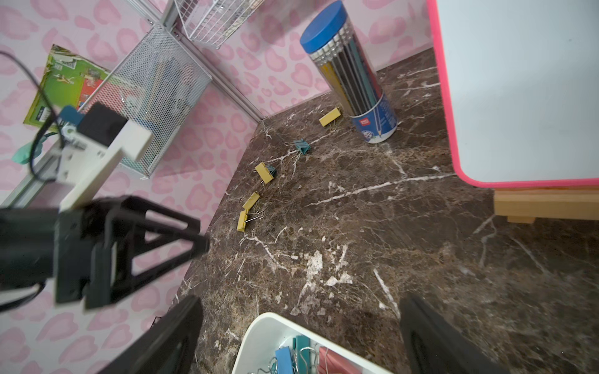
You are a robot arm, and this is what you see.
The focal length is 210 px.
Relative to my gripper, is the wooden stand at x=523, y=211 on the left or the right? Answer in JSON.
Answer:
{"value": "right"}
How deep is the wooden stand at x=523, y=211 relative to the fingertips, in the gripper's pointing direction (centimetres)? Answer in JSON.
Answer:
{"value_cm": 9.1}
